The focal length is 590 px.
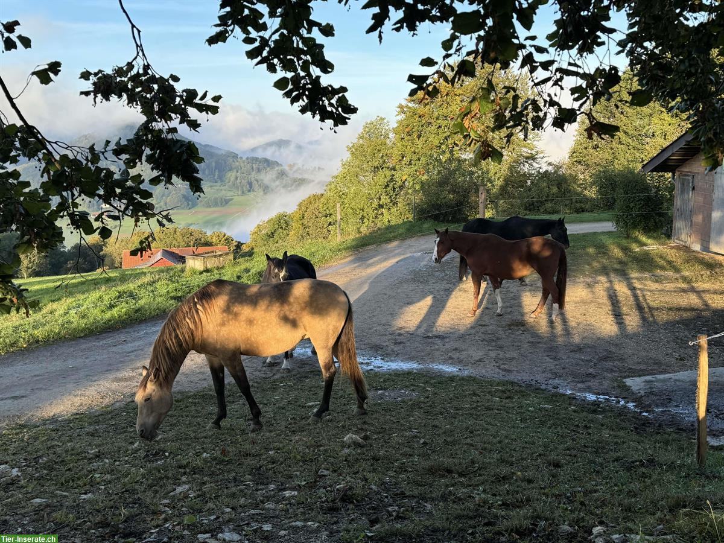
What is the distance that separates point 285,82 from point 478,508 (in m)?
2.93

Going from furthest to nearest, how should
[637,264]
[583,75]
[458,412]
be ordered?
[637,264], [458,412], [583,75]

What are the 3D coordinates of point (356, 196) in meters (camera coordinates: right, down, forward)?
(-0.40, -5.25, 41.81)

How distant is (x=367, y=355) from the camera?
967 centimetres

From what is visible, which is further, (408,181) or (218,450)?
(408,181)

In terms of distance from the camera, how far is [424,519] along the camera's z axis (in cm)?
379

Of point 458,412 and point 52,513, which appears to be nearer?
point 52,513

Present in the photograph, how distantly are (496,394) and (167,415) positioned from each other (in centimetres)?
388

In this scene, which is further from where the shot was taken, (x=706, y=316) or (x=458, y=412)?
(x=706, y=316)

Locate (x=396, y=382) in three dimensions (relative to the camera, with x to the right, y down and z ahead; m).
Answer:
(0.46, 1.46, 7.81)

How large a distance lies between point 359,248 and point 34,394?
15.0 meters

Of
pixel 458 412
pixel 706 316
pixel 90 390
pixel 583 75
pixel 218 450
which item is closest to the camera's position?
pixel 583 75

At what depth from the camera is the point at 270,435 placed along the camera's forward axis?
18.7 feet

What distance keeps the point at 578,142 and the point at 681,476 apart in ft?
158

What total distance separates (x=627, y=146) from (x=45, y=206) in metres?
46.8

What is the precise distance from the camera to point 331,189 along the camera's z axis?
4891 centimetres

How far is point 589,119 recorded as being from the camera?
2.98 metres

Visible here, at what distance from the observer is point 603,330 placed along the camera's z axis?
10406mm

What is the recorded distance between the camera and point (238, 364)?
6016 millimetres

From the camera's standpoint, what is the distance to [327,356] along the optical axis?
20.5 ft

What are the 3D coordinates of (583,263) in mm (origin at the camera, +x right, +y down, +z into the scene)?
(5944, -218, 15922)

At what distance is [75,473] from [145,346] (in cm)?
650

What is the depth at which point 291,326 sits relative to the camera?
20.2ft
